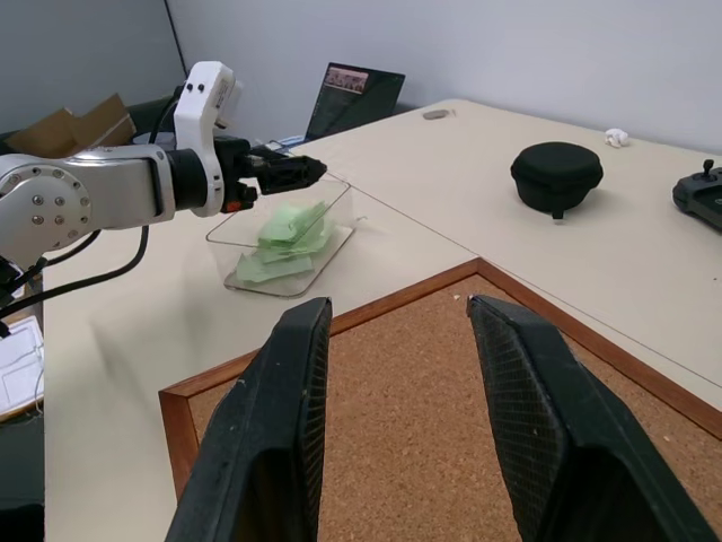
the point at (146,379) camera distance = 0.39 m
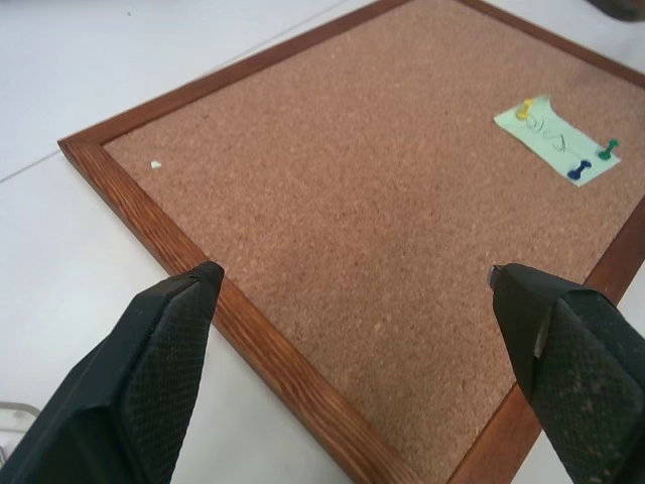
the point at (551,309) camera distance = 0.07 m
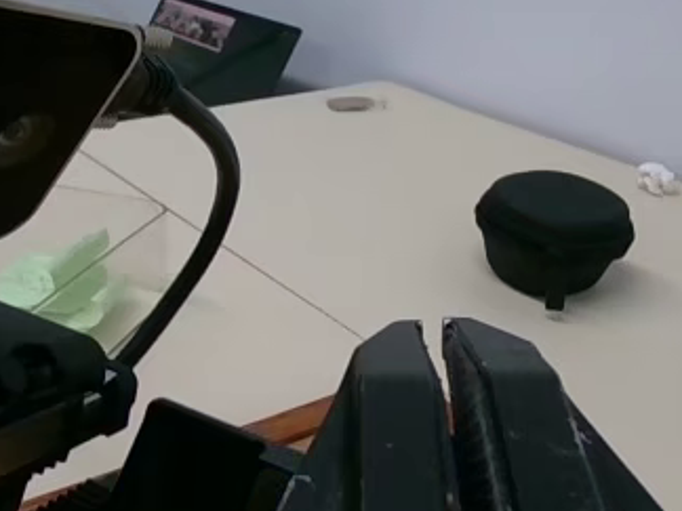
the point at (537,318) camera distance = 0.48 m
